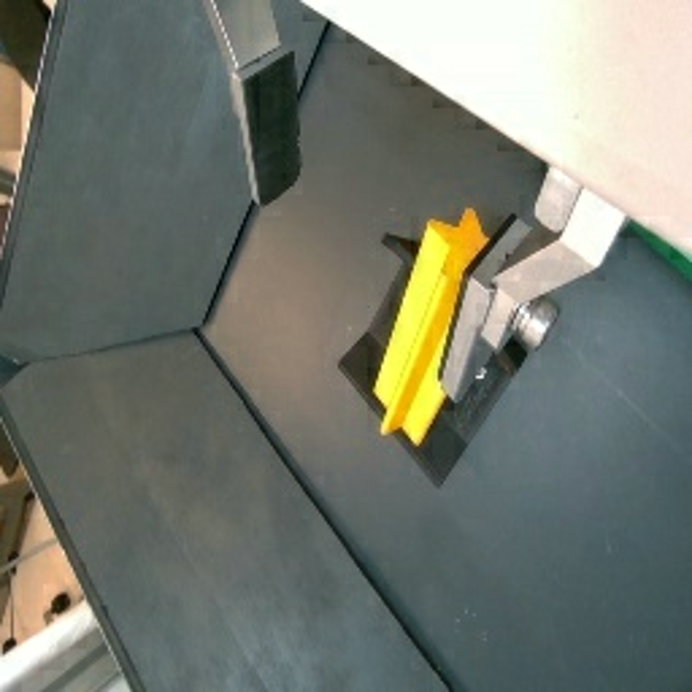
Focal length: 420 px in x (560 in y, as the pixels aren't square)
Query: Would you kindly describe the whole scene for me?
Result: A bright yellow, ridged piece sits at a black base on a dark grey surface, with a metal gripper finger right beside it. Another finger with a dark tip reaches in from the top, and a large pale surface covers the upper right corner. Dark grey panels meet the surface on the left, with glimpses of the room beyond them.
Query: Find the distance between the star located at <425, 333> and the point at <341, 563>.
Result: It's about 9.4 inches.
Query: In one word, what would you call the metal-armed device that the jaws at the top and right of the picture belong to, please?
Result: Gripper
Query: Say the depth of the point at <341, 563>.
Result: It's 16.8 inches away.
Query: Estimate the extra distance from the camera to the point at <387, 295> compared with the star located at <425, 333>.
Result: The point at <387, 295> sits 4.8 inches further back.
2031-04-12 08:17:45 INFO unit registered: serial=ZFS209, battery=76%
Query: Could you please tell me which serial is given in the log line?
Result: The serial given in the log line is ZFS209.
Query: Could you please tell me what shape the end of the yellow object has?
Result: The end of the yellow object is shaped like a star.
